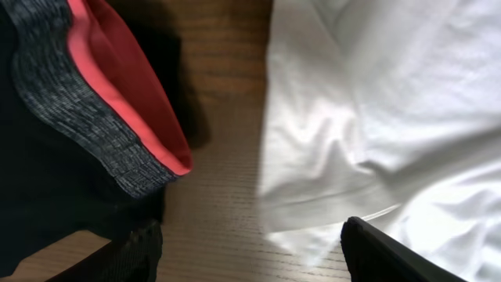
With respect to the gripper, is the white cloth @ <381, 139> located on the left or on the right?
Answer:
right
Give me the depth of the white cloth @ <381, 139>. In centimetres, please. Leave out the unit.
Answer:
20.0
